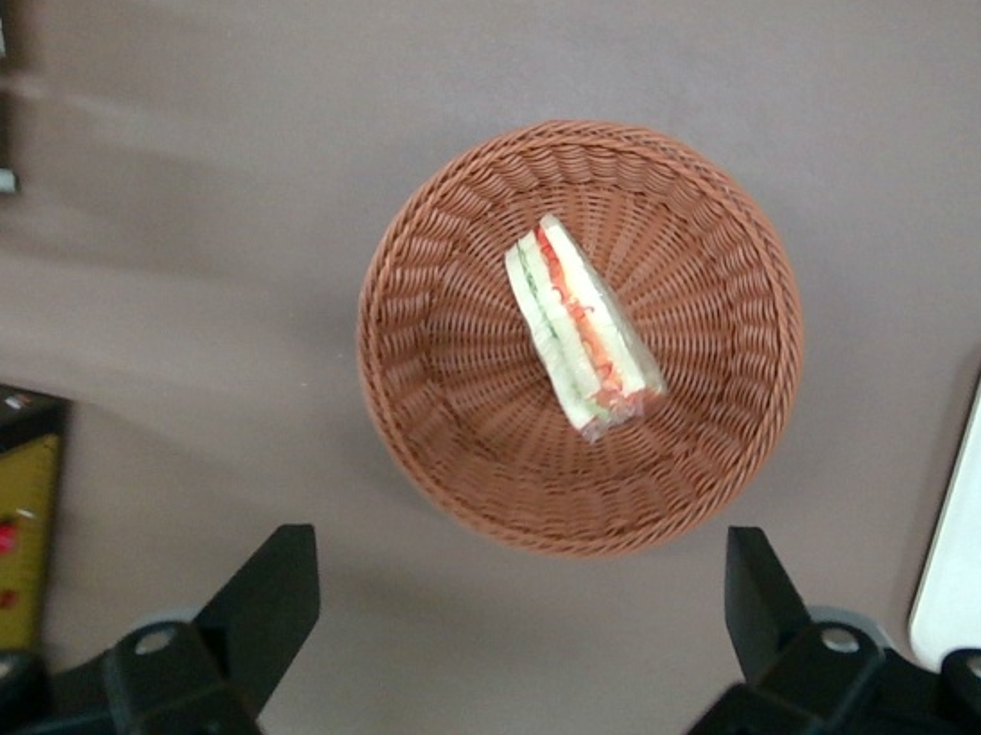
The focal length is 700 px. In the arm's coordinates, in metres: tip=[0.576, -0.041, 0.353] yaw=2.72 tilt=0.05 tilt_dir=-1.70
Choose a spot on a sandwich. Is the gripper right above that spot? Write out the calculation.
Sandwich: pixel (578, 325)
Where the gripper would land: (562, 355)
Offset right in the image ~ 0.010 m
Offset up in the image ~ 0.017 m
Image right, in the arm's axes = (cos(yaw), sin(yaw)) = (cos(2.72), sin(2.72)) = (-0.912, 0.409)
Image up, in the arm's axes = (-sin(yaw), cos(yaw)) = (-0.409, -0.912)
Move = offset right * image right + offset up * image up = 0.010 * (-0.912, 0.409) + 0.017 * (-0.409, -0.912) = (-0.016, -0.011) m
Goal = tip + move = (0.576, -0.041) + (-0.016, -0.011) = (0.560, -0.052) m
Distance to move = sqrt((-0.016)**2 + (-0.011)**2) = 0.019 m
Lined up (within 0.02 m)? 0.019 < 0.02, so yes
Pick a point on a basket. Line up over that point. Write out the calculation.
Basket: pixel (409, 415)
Where the gripper would land: (562, 355)
Offset right in the image ~ -0.109 m
Offset up in the image ~ -0.053 m
Image right, in the arm's axes = (cos(yaw), sin(yaw)) = (cos(2.72), sin(2.72)) = (-0.912, 0.409)
Image up, in the arm's axes = (-sin(yaw), cos(yaw)) = (-0.409, -0.912)
Move = offset right * image right + offset up * image up = -0.109 * (-0.912, 0.409) + (-0.053) * (-0.409, -0.912) = (0.121, 0.004) m
Goal = tip + move = (0.576, -0.041) + (0.121, 0.004) = (0.697, -0.037) m
Distance to move = sqrt(0.121**2 + 0.004**2) = 0.121 m
Lined up to begin with (within 0.02 m)? 0.121 >= 0.02, so no
